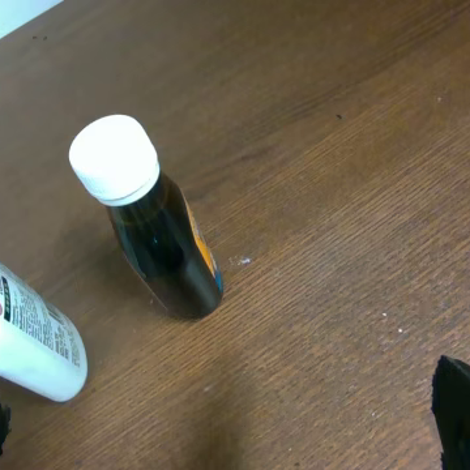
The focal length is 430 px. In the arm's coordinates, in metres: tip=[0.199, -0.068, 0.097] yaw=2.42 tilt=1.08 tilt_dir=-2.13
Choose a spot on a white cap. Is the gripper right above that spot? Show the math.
White cap: pixel (114, 161)
Going straight down, the gripper lands at: (271, 461)
Offset right in the image ≈ -0.031 m
Offset up in the image ≈ 0.082 m
Image right, in the arm's axes = (cos(yaw), sin(yaw)) = (cos(2.42), sin(2.42)) = (-0.751, 0.661)
Image up, in the arm's axes = (-sin(yaw), cos(yaw)) = (-0.661, -0.751)
Move = offset right * image right + offset up * image up = -0.031 * (-0.751, 0.661) + 0.082 * (-0.661, -0.751) = (-0.031, -0.082) m
Goal = tip + move = (0.199, -0.068) + (-0.031, -0.082) = (0.168, -0.150) m
Distance to move = sqrt((-0.031)^2 + (-0.082)^2) = 0.088 m
Lined up (within 0.02 m)? 0.088 >= 0.02, so no
